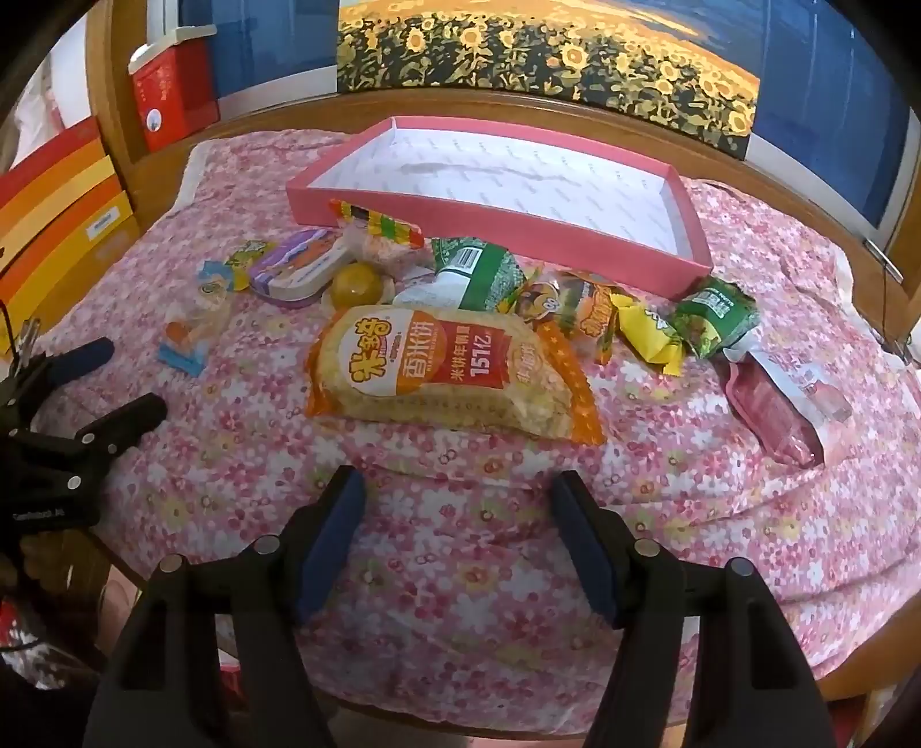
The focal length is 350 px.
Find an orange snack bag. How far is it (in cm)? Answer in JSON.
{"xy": [423, 365], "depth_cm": 12.4}
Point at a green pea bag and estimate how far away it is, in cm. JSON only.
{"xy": [711, 317], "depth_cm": 13.9}
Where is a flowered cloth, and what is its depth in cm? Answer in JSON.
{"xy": [459, 614], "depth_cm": 9.4}
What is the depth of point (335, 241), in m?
0.193
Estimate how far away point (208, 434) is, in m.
0.124
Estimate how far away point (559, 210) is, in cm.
23.2
